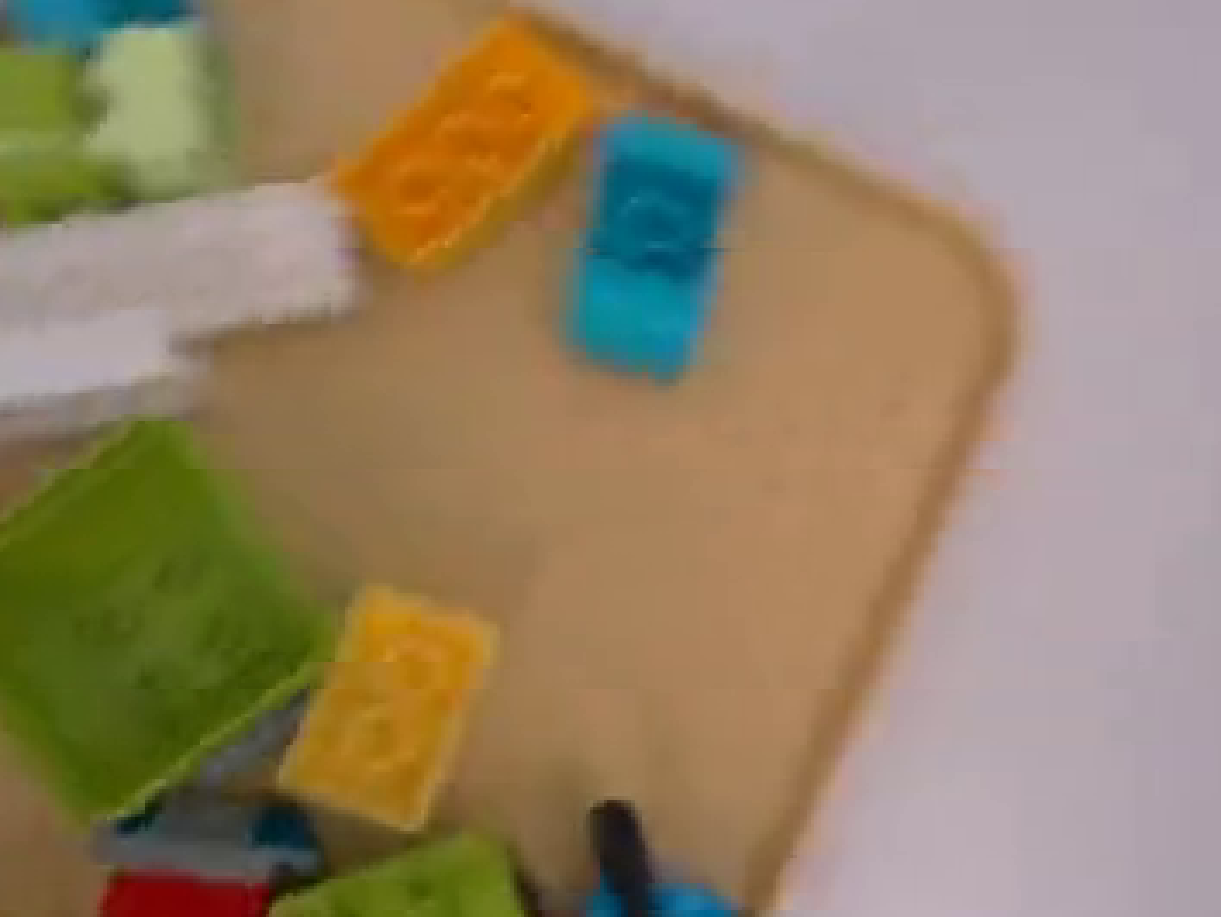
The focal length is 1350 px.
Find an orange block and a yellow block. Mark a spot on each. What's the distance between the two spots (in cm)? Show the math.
Orange block: pixel (467, 143), depth ≈ 32.4 cm
Yellow block: pixel (391, 708), depth ≈ 30.0 cm
Gap across the image ≈ 13.5 cm
Depth gap = 32.4 - 30.0 = 2.4 cm
Straight-line distance = √(gap across the image² + depth gap²) = √(13.5² + 2.4²) = 13.7 cm
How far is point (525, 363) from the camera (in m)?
0.34
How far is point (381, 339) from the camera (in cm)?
33.4
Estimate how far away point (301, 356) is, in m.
0.33
